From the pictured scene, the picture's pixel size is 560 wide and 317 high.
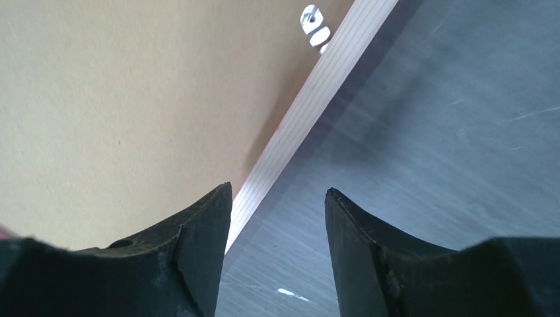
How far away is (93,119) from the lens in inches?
7.15

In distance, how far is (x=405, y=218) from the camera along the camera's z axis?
0.174 metres

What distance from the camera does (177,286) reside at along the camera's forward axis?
7.5 cm

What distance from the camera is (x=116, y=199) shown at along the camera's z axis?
208 millimetres

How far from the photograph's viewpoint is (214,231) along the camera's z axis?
0.375 feet

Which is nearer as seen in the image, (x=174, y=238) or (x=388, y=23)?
(x=174, y=238)

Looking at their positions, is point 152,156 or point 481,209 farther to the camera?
point 152,156

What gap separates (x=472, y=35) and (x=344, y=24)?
0.058 m

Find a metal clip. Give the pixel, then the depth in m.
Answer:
(315,22), 0.132 m

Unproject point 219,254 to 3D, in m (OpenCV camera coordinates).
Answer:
(-0.027, 0.041, 0.122)

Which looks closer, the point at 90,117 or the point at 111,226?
the point at 90,117

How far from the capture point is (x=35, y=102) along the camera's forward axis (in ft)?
0.618

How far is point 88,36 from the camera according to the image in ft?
0.528

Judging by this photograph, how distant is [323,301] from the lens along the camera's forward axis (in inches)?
8.81

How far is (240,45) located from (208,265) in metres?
0.105

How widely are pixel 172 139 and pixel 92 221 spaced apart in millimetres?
118

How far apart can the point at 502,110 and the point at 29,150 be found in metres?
0.302

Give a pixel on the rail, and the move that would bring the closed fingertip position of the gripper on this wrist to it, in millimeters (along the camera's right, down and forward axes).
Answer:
(323, 85), offset (23, -52, -13)

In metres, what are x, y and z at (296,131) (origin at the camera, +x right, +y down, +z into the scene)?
(0.008, -0.015, 0.150)
